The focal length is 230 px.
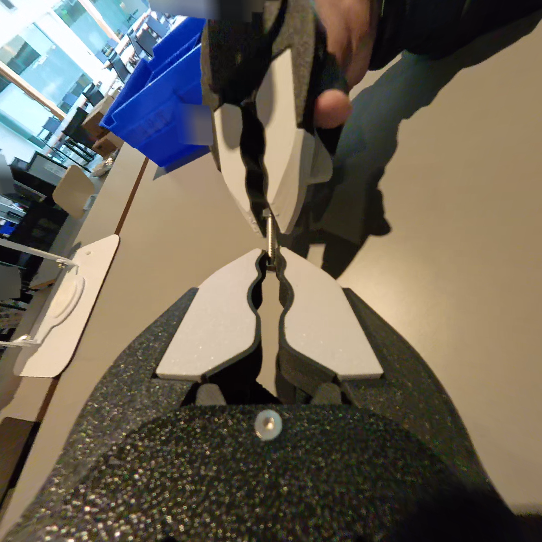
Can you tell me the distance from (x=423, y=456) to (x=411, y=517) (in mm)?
11

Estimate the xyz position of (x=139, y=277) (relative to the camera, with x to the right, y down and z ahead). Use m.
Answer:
(-0.180, 0.009, 0.310)

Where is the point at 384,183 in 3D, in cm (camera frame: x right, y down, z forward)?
(9.5, -7.4, 19.2)

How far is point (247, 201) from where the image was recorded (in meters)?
0.143

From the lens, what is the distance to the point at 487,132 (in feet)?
0.551

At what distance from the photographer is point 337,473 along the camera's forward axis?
4.3 centimetres

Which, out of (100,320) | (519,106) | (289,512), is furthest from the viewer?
(100,320)

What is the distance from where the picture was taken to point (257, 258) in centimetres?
11.7

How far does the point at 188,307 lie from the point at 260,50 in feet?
0.473

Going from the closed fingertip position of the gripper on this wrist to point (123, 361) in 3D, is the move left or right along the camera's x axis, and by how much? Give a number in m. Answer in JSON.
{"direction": "left", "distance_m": 0.043}

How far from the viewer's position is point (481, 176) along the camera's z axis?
0.157 meters

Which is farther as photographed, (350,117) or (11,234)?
(11,234)

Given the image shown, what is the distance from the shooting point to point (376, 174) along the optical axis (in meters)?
0.199

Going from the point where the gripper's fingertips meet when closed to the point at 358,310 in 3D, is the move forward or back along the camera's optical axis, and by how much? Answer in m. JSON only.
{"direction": "back", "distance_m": 0.057}

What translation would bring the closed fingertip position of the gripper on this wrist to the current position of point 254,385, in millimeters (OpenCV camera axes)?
(-12, 95, 26)

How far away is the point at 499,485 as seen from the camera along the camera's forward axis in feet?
0.327

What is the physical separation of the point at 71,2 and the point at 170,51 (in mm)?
7947

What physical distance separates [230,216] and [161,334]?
214 mm

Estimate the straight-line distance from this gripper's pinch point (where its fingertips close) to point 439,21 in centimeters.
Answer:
24.8

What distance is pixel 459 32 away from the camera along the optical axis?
20.1cm

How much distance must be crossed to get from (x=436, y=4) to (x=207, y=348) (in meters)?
0.303

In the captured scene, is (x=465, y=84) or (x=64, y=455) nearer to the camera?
(x=64, y=455)

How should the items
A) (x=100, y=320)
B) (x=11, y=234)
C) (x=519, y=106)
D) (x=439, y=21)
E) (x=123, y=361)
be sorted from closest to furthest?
(x=123, y=361)
(x=519, y=106)
(x=439, y=21)
(x=100, y=320)
(x=11, y=234)

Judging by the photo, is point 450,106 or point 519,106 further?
point 450,106

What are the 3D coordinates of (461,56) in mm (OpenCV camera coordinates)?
(176, -197, 209)

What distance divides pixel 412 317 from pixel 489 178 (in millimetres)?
110

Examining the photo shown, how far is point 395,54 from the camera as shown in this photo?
0.666 ft
